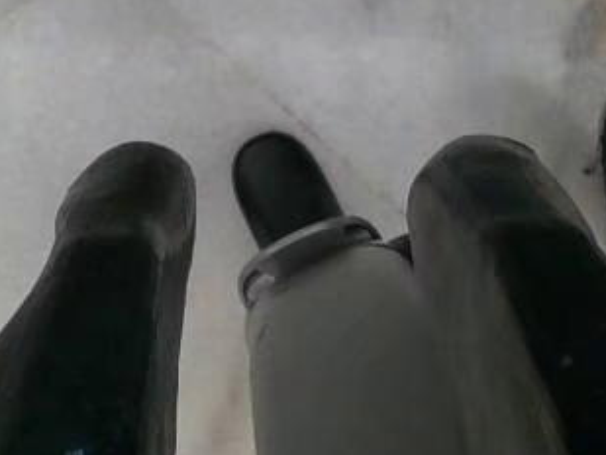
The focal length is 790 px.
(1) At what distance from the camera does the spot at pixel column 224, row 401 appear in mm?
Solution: approximately 645 millimeters
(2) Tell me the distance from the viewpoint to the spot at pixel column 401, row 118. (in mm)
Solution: approximately 616 millimeters
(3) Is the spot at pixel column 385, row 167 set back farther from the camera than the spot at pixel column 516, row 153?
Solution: yes
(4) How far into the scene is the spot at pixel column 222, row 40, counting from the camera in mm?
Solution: approximately 592 millimeters
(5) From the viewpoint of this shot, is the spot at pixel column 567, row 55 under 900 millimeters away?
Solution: yes
